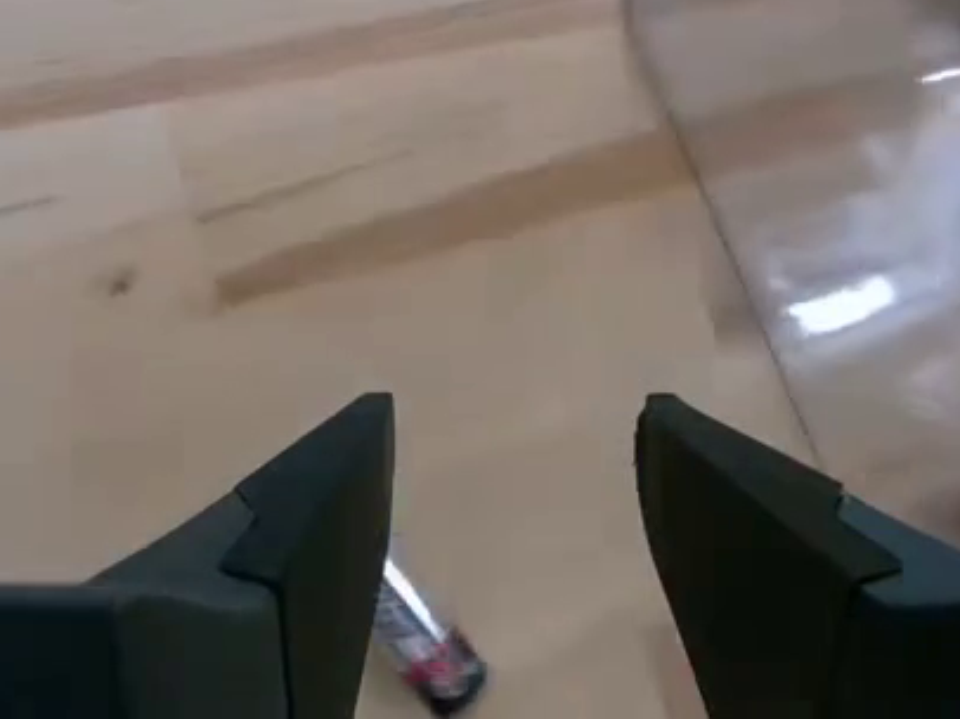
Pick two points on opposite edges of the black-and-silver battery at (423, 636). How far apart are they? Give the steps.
Physical size ≈ 1.3 cm
Opposite edges: (394, 663), (441, 620)
Apparent size = √((441 − 394)² + (663 − 620)²) = 64 px
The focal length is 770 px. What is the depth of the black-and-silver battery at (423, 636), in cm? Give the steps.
Depth = focal length × physical size ÷ apparent size = 770 × 1.3 ÷ 64 = 15.6 cm
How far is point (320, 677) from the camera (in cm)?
6.9
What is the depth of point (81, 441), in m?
0.141
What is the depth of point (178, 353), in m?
0.148
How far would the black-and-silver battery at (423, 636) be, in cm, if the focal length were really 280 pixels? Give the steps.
Depth = focal length × physical size ÷ apparent size = 280 × 1.3 ÷ 64 = 5.7 cm
